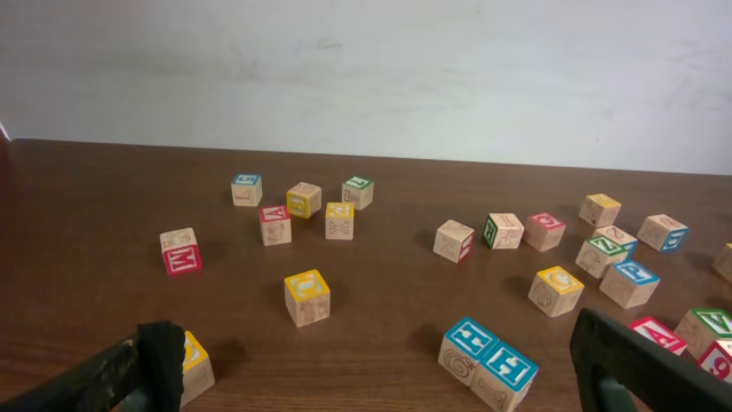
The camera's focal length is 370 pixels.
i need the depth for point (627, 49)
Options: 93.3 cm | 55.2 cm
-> 55.2 cm
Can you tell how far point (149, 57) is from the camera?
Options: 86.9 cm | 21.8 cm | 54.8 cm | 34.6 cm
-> 54.8 cm
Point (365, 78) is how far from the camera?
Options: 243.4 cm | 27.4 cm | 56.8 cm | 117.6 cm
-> 56.8 cm
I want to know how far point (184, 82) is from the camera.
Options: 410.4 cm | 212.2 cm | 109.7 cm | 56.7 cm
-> 56.7 cm
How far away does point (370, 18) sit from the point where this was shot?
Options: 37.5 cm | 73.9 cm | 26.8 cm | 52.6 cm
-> 52.6 cm
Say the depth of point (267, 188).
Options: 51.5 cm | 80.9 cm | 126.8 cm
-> 51.5 cm
